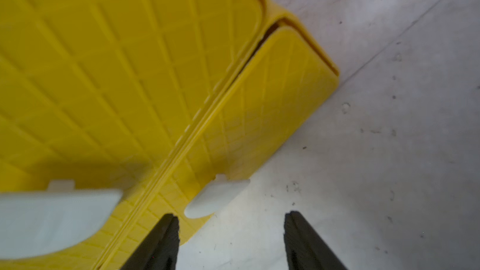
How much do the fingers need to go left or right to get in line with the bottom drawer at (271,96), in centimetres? 1.8 cm right
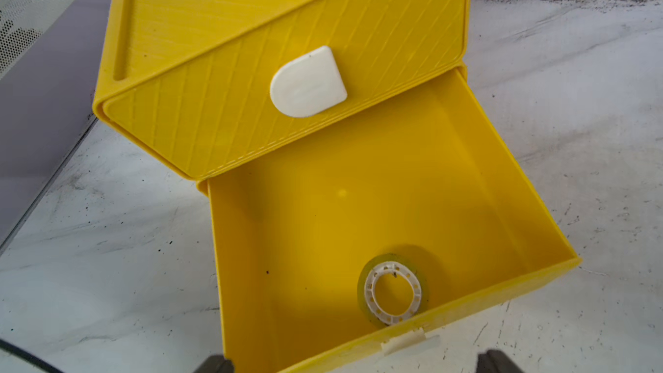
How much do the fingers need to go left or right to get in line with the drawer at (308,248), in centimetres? 3.4 cm left
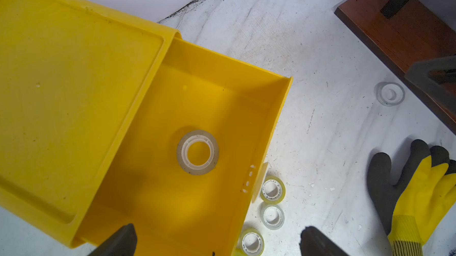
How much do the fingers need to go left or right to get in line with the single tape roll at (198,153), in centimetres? 2.5 cm left
